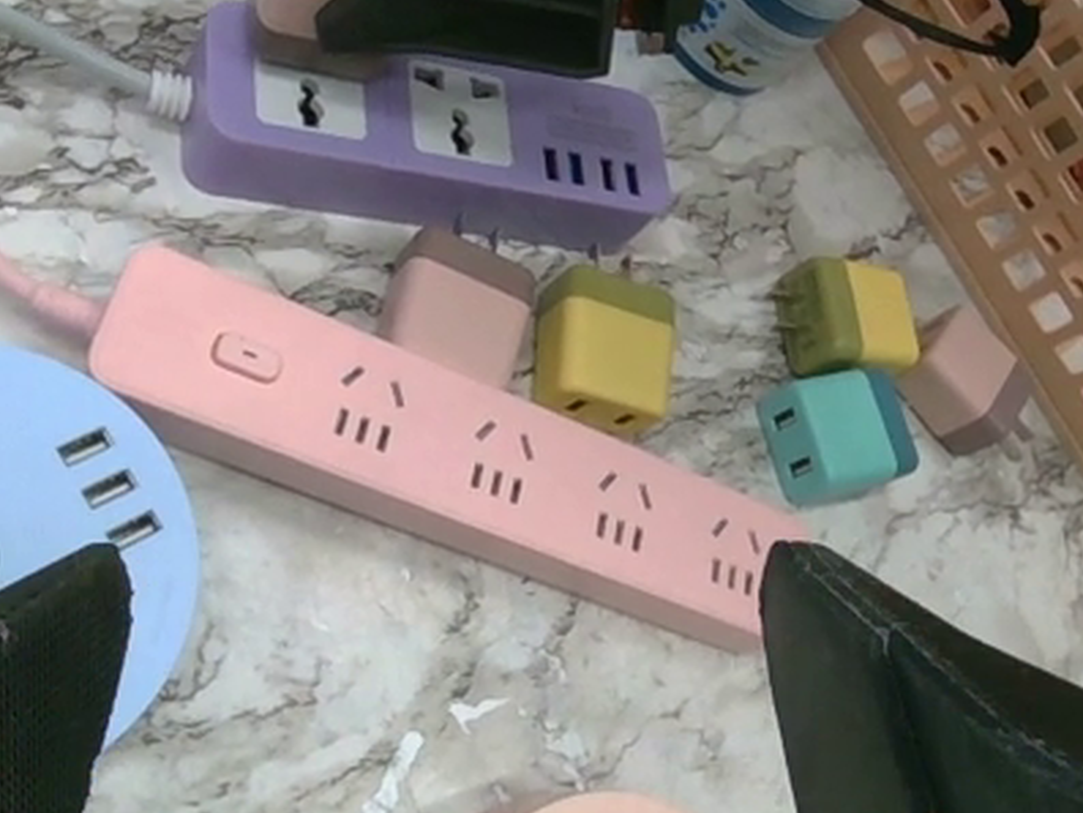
**Question:** Is the plug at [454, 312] skinnier than 3 inches? Write 1 for yes and 0 for no.
**Answer:** 1

**Question:** Which side is the purple power strip at [478, 148] on compared to the pink power strip at [263, 386] in the image, right or left?
**Answer:** Right

**Question:** Along the camera's axes, how far is it from the plug at [454, 312] to the pink power strip at [263, 386] in each of left/right, up/down and forward/back? I need it in inches.
**Answer:** 2.0 inches to the left, 0.9 inches down and 1.5 inches back

**Question:** Ignoring left and right, is the purple power strip at [478, 148] up or down from the pink power strip at [263, 386] in the picture?
**Answer:** Up

